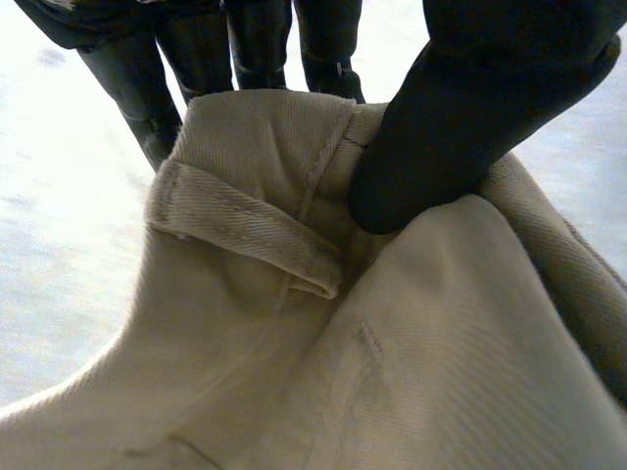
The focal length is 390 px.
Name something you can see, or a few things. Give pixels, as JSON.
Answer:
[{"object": "tan twill shorts", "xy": [295, 372]}]

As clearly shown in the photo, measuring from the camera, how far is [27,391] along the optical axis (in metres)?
0.50
